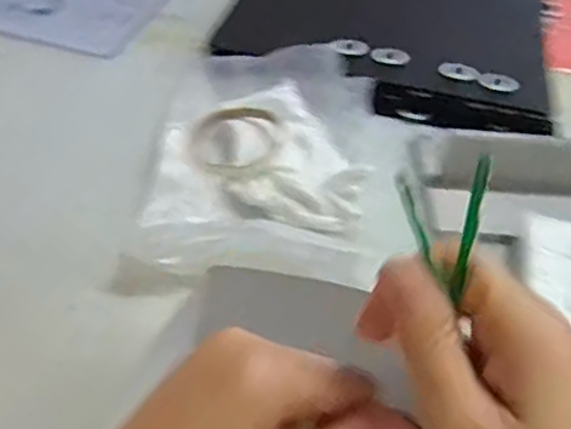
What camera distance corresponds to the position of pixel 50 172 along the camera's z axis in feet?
2.112

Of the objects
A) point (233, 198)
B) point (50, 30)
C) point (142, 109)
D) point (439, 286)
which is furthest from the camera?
point (50, 30)

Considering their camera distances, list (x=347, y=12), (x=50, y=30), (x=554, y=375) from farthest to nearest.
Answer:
(x=347, y=12), (x=50, y=30), (x=554, y=375)

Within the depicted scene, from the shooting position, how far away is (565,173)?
2.118ft

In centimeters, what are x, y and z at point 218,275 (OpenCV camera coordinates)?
(-4.1, 3.8, 45.1)

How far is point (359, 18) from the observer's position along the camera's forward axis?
2.950 ft

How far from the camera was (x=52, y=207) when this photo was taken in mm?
637

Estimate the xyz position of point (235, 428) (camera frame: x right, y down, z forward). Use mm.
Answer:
(-18, 75, 258)

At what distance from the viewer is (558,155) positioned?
642 mm

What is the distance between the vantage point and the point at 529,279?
0.548 m

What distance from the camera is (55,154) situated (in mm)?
647

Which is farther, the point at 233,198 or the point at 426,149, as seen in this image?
the point at 426,149

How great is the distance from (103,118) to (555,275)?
41.4 centimetres

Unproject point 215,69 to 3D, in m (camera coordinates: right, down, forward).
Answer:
(-0.069, -0.143, 0.705)

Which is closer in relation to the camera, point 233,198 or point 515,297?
point 515,297

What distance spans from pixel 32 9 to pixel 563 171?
604mm

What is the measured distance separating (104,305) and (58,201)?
13.9 centimetres

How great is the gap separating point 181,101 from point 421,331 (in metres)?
0.494

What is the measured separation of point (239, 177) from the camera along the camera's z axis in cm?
62.4

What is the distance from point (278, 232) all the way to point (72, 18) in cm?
42.6

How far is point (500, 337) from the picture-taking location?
22.8 centimetres

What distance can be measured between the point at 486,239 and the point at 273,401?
15.80 inches

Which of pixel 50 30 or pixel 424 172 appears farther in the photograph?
pixel 50 30
